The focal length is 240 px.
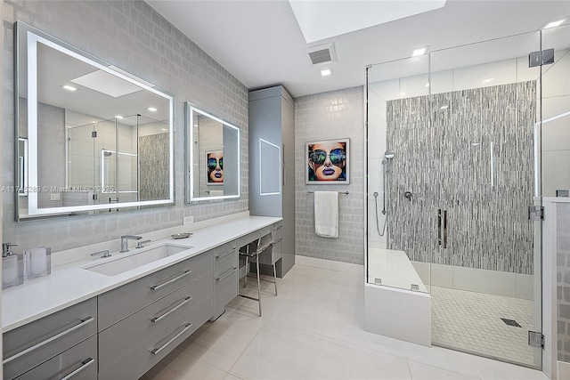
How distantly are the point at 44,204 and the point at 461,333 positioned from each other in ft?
10.1

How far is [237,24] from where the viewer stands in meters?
2.10

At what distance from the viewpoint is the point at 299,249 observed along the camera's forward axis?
12.3ft

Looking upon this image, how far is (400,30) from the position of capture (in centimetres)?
217

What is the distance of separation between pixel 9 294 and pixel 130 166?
3.29 feet

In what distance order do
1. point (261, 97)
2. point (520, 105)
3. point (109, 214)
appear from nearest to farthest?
point (109, 214)
point (520, 105)
point (261, 97)

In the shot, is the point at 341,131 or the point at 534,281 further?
the point at 341,131

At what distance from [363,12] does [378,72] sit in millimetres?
542

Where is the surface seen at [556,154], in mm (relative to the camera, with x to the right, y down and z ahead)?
(1980, -260, 1736)

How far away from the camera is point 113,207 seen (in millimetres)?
1652

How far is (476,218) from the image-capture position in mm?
2217

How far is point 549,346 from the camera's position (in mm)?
1632

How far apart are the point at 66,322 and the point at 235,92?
9.12ft

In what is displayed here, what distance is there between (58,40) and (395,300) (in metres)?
2.94

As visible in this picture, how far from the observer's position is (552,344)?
162 centimetres

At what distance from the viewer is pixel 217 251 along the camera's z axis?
1853 millimetres

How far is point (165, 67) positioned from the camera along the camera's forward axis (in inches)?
80.6

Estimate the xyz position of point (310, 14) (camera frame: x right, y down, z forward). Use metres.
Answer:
(0.25, -1.71, 2.32)

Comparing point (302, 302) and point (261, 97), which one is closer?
point (302, 302)

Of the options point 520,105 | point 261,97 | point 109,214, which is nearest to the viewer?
point 109,214

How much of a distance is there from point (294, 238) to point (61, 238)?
282 centimetres

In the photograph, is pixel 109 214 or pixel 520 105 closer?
pixel 109 214

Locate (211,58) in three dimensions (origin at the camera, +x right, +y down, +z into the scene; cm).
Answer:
(-81, -145, 261)
